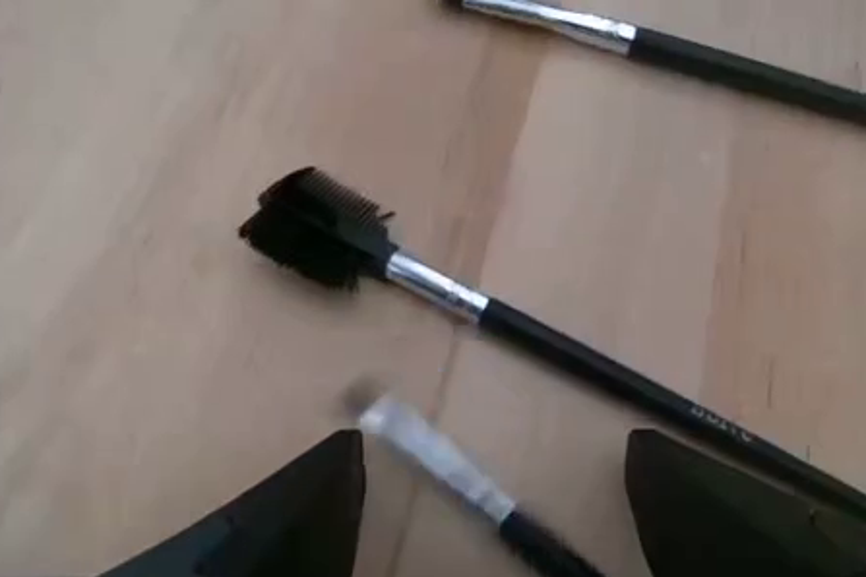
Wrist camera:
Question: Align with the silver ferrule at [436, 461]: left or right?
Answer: left

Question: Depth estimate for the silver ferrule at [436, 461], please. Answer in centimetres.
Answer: 11.9 cm

